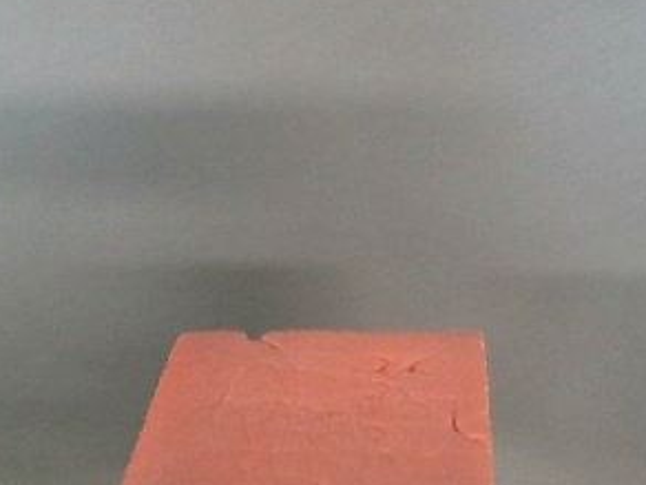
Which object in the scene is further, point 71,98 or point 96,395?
point 96,395

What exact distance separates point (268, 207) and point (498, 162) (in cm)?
7.4

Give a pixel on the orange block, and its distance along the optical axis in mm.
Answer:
(306, 452), 133 mm

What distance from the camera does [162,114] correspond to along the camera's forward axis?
0.27 metres

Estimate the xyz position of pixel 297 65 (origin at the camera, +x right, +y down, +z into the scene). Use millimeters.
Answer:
(-8, -55, 264)

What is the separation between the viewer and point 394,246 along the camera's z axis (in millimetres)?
273

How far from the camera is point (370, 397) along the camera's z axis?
145 mm

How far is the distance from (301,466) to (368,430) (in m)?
0.01

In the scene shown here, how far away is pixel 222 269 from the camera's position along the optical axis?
28.3 cm

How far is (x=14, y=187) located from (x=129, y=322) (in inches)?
2.29

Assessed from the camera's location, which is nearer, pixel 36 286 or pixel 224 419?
pixel 224 419

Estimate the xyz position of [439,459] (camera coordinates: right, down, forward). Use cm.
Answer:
(1.8, 3.3, 13.1)

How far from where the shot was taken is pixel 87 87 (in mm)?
277

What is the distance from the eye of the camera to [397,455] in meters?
0.13

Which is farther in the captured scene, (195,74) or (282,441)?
(195,74)

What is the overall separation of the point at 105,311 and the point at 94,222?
30mm

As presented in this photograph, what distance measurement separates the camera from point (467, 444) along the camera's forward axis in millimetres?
134

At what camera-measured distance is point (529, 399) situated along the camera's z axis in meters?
0.28
